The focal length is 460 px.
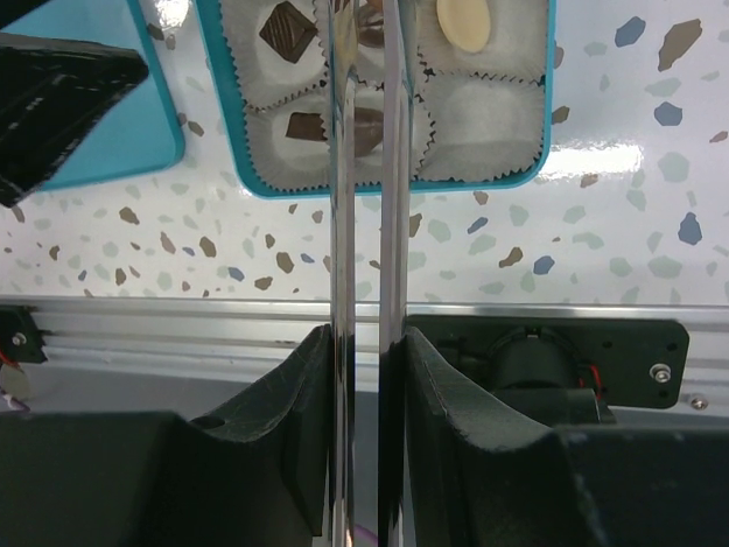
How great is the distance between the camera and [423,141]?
277 millimetres

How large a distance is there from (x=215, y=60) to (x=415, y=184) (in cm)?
13.8

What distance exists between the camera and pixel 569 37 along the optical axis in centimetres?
25.6

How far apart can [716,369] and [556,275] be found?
0.13m

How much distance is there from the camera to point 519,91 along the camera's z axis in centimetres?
27.4

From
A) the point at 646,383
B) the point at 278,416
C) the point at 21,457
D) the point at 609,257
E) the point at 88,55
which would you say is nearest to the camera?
the point at 21,457

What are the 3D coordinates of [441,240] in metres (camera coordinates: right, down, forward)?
(0.055, -0.023, 0.330)

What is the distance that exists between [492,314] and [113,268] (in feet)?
1.14

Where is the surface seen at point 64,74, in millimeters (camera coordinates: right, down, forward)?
(-124, -83, 191)

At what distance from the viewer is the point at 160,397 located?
492 millimetres

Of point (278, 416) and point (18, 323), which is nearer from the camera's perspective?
point (278, 416)

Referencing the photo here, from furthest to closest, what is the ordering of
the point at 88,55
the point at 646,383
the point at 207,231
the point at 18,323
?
the point at 18,323, the point at 207,231, the point at 646,383, the point at 88,55

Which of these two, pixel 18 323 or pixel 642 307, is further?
pixel 18 323

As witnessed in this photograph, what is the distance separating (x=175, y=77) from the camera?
1.090 feet

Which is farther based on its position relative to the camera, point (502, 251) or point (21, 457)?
point (502, 251)

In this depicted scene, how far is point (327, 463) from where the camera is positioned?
4.54 inches

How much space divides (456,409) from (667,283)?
0.29 meters

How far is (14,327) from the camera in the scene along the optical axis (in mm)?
495

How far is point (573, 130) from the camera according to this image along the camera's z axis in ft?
0.90

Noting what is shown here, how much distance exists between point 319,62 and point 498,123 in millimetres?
119

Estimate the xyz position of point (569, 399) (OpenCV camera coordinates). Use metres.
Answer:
(0.104, 0.064, 0.229)

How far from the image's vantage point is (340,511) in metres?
0.12

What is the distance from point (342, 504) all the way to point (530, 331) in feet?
0.81
